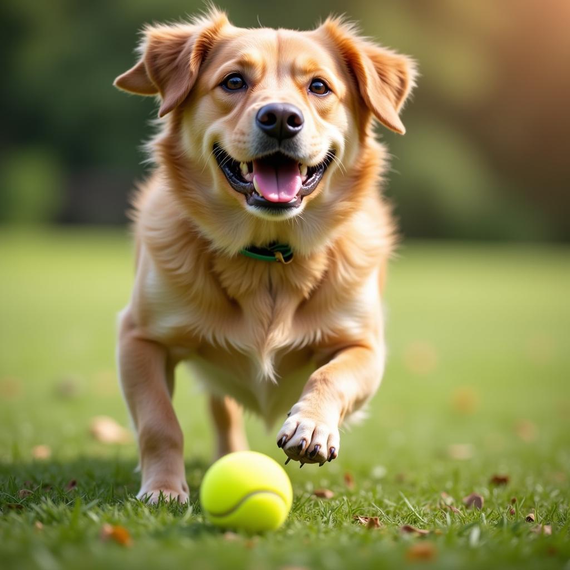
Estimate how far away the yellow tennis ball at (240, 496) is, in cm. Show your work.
Endpoints: (199, 492), (293, 492)
True size ≈ 29.5 cm
Size in the image = 293 - 199 = 94 px
Focal length ≈ 790 px
Distance = focal length * true size / size in the image = 790 * 29.5 / 94 = 247.9 cm
